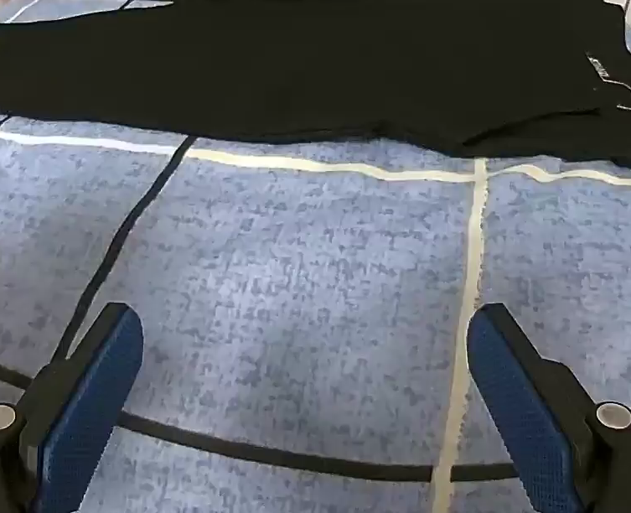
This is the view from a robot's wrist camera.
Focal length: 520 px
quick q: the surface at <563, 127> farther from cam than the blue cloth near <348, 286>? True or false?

true

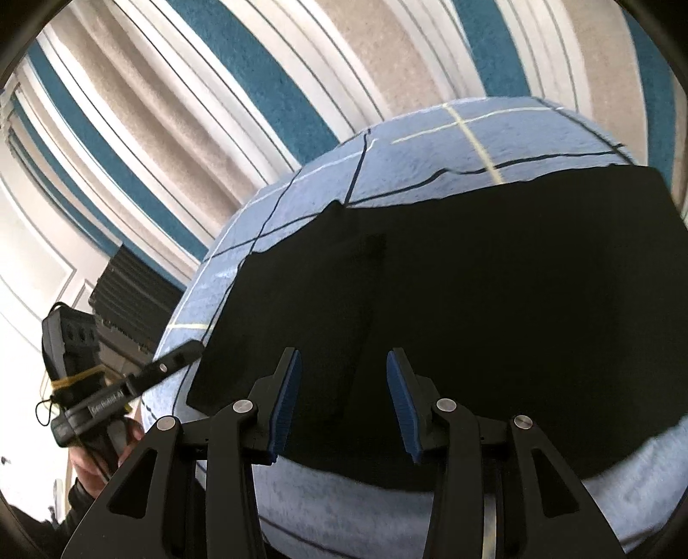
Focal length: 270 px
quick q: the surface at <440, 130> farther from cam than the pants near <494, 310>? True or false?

true

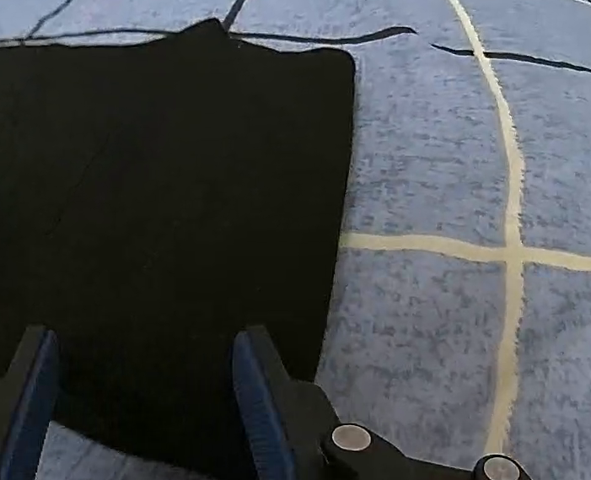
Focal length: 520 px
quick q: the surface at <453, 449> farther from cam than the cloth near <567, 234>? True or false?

false

